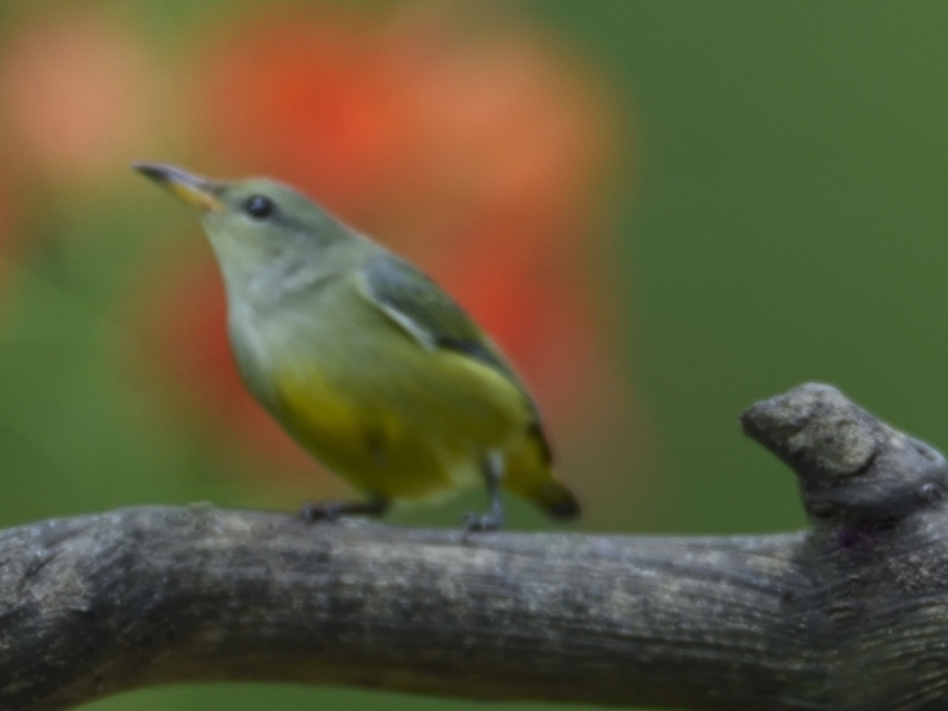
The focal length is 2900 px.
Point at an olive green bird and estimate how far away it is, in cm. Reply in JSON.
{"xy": [363, 358], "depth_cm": 48.5}
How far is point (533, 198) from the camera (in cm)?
52.2
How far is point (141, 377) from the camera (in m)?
0.531
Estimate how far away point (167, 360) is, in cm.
52.5
